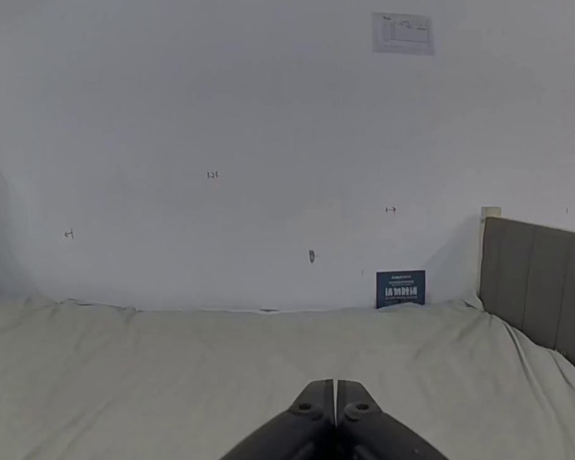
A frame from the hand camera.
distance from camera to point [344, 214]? Around 119.1 cm
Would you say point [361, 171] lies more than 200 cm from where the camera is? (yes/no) No
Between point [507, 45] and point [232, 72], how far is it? Around 104.6 cm
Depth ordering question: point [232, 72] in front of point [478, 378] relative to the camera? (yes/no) No
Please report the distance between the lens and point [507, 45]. Around 106.2 cm
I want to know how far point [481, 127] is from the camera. Around 111.3 cm
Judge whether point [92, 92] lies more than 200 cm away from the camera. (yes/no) No
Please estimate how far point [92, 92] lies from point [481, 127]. Around 149.0 cm
